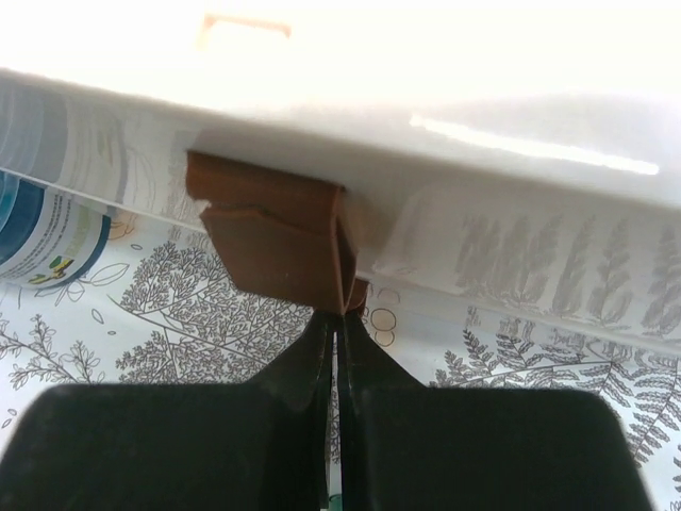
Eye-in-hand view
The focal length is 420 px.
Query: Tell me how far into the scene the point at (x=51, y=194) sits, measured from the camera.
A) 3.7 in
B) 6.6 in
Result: B
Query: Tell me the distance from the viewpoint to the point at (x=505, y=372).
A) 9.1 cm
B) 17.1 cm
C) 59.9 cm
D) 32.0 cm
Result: B
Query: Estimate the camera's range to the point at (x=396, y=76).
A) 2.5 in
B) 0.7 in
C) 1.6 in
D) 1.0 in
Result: C
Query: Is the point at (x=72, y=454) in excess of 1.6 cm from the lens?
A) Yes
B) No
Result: A
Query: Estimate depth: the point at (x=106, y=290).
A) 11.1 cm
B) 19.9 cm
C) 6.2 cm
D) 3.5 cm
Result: B
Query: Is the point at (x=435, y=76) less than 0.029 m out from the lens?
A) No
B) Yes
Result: A
